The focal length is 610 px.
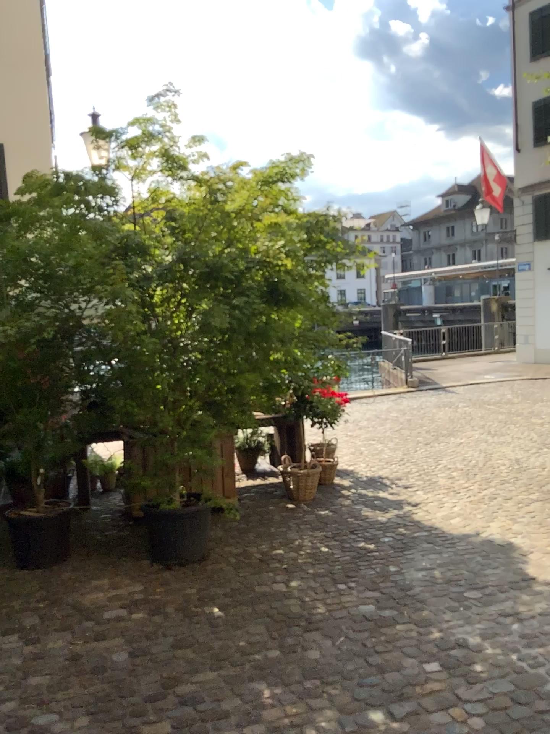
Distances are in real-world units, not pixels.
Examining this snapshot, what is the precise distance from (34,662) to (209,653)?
0.84 m

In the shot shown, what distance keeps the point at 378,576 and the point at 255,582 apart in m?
0.78

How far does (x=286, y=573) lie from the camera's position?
399 centimetres

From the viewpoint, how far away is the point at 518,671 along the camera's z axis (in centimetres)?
271

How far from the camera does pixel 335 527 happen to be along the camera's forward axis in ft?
16.2

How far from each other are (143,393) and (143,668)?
1.78 metres

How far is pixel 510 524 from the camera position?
4.75m

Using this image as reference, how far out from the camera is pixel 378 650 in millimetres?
2943

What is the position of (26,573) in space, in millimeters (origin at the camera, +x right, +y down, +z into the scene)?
(-1725, 1436, 4207)

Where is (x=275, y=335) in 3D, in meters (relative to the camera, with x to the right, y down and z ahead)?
(-0.01, -0.20, 4.08)

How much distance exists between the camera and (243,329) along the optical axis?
13.2 ft

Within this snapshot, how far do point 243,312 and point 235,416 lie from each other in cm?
84

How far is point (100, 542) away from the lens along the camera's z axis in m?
4.85

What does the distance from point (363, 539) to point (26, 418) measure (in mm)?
2606

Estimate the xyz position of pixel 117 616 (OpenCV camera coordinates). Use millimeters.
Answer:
(-898, 1423, 3455)

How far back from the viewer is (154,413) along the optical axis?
13.9 ft

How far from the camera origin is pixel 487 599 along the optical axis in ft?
11.3
